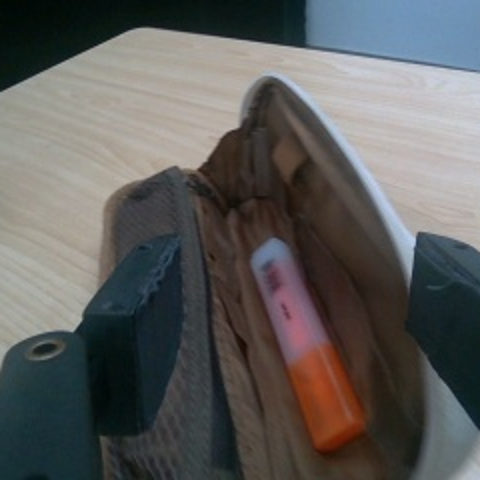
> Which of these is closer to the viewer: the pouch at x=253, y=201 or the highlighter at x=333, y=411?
The highlighter, I think.
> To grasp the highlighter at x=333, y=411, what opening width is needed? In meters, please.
Maybe 0.022 meters.
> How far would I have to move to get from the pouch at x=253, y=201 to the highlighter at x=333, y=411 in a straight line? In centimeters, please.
About 15.7 centimeters apart.
